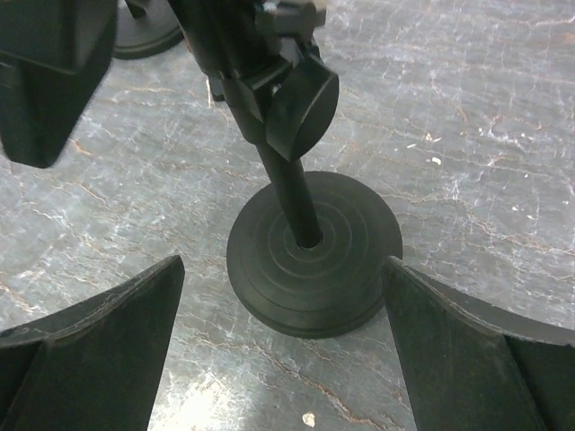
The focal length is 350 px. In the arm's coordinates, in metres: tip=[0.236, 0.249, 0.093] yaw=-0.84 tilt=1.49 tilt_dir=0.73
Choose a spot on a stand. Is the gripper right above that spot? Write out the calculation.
Stand: pixel (148, 26)
Where the gripper would land: (295, 320)
Gap right in the picture ≈ -0.159 m
Gap up in the picture ≈ 0.347 m
Picture right, in the arm's axes = (cos(yaw), sin(yaw)) = (cos(-0.84), sin(-0.84)) = (0.667, -0.745)
Picture up, in the arm's axes = (-sin(yaw), cos(yaw)) = (0.745, 0.667)
Move = gap right · picture right + gap up · picture up = -0.159 · (0.667, -0.745) + 0.347 · (0.745, 0.667) = (0.152, 0.350) m
Goal = tip + move = (0.236, 0.249) + (0.152, 0.350) = (0.388, 0.599) m
Length of the move = √(0.152² + 0.350²) = 0.382 m
Lined up (within 0.02 m)? 0.382 ≥ 0.02, so no
